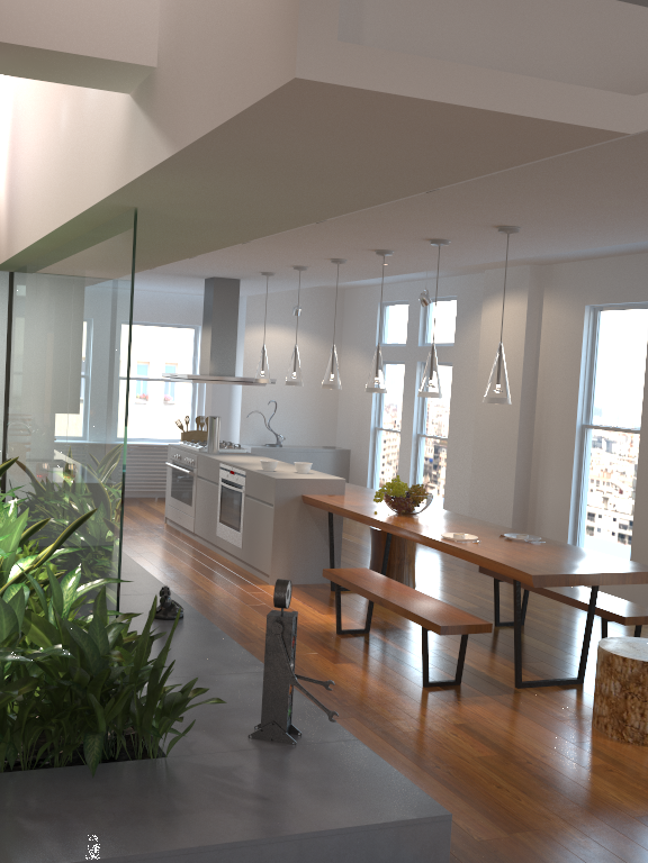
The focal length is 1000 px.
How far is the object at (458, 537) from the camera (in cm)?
600.3
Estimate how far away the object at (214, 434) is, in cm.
948.0
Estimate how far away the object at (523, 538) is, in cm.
610.9
